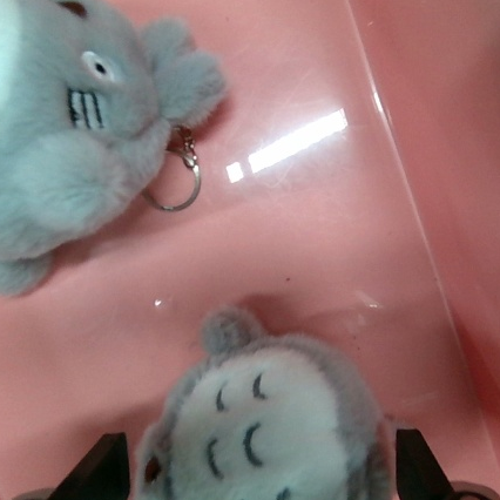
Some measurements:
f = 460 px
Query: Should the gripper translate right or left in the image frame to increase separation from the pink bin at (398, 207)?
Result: left
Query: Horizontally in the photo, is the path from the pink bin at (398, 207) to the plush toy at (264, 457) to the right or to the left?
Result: left
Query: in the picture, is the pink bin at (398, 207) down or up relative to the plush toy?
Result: up
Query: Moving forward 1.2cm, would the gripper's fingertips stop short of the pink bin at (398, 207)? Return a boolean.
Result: true
